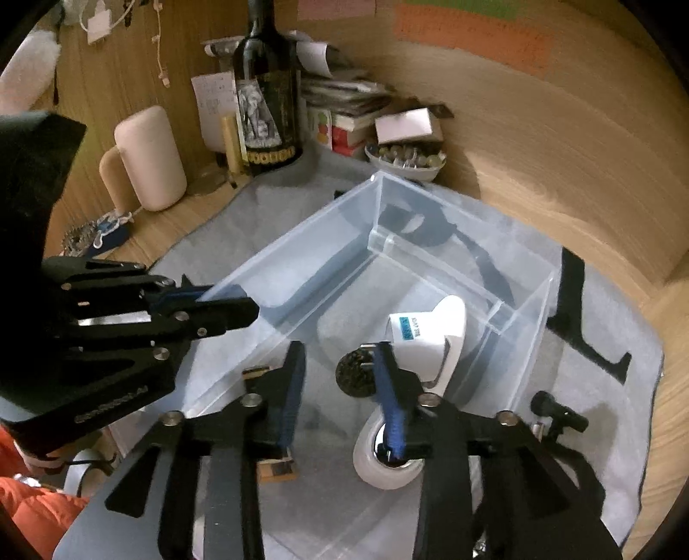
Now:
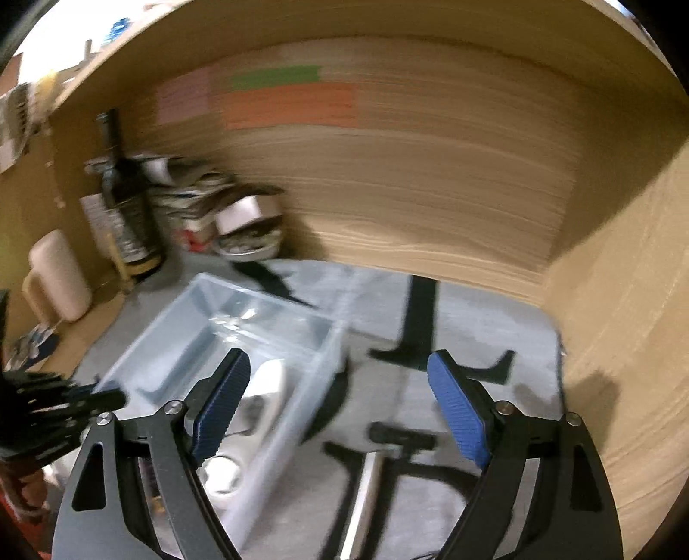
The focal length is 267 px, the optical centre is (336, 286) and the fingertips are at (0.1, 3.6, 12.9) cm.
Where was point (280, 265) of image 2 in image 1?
[442, 193]
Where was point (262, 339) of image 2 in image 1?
[431, 268]
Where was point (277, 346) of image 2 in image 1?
[447, 281]
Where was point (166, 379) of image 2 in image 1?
[299, 294]
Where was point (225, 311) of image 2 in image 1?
[388, 225]
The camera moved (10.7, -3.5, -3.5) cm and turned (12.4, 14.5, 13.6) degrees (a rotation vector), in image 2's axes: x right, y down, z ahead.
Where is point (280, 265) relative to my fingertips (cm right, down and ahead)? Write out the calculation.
Same point in image 1: (442, 193)
Lens distortion: too large to triangulate
Depth by eye ~ 37.7 cm
Right of the camera = (x - centre x) * depth / focal length = (280 - 336) * 37.7 / 267 = -7.9 cm
Down from the camera = (y - centre y) * depth / focal length = (265 - 286) * 37.7 / 267 = -3.0 cm
From the fingertips = (right, down, depth) - fingertips = (-7.9, -3.0, 37.7) - (0.1, 3.6, 12.9) = (-8.0, -6.6, 24.8) cm
Would the fingertips close on that exact spot? no
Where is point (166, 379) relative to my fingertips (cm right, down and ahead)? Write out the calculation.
Same point in image 1: (299, 294)
Lens distortion: too large to triangulate
Depth by eye ~ 23.4 cm
Right of the camera ~ -18.5 cm
Down from the camera ~ 10.2 cm
From the fingertips = (right, down, depth) - fingertips = (-18.5, 10.2, 23.4) - (0.1, 3.6, 12.9) = (-18.6, 6.6, 10.5) cm
Would the fingertips close on that exact spot? no
